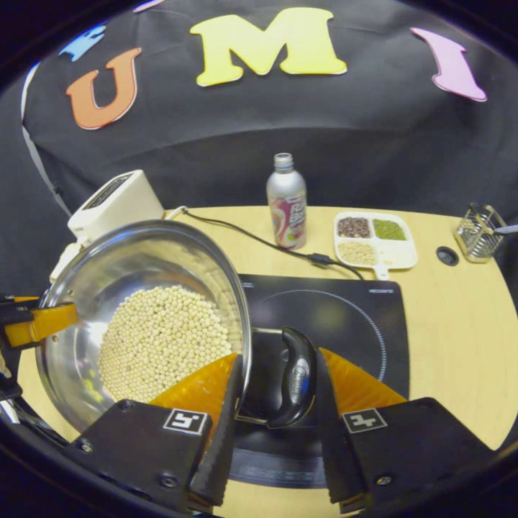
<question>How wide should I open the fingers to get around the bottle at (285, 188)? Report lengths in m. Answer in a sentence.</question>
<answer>Width-wise, the bottle at (285, 188) comes in at 0.062 metres.</answer>
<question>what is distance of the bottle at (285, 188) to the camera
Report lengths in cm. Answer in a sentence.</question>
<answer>From where the picture was taken, the bottle at (285, 188) is about 33.8 centimetres away.</answer>
